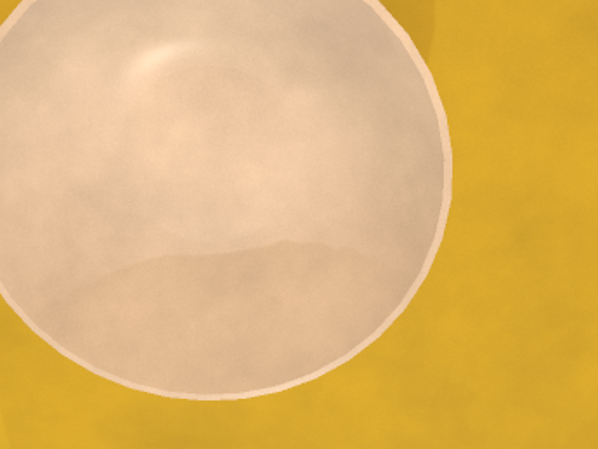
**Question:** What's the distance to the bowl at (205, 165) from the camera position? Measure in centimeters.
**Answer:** 31.5 centimetres.

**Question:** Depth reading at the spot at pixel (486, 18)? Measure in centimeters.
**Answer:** 30.3 centimetres.

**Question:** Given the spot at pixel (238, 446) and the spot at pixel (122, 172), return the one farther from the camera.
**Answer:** The spot at pixel (238, 446).

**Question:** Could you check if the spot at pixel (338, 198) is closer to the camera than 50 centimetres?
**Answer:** Yep.

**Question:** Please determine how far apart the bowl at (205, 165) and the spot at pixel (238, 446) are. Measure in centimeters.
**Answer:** 15.5 centimetres.

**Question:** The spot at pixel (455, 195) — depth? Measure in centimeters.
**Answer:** 33.1 centimetres.

